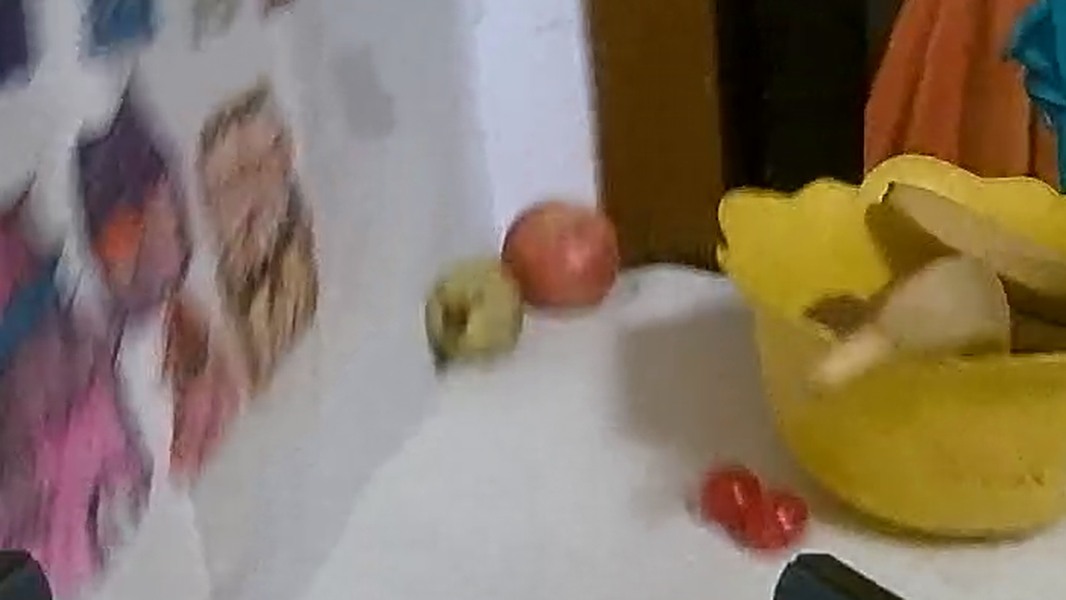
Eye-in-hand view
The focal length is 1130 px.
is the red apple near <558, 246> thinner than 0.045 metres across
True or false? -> False
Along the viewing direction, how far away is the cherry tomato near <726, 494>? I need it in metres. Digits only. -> 0.424
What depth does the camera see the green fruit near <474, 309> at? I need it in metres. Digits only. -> 0.586
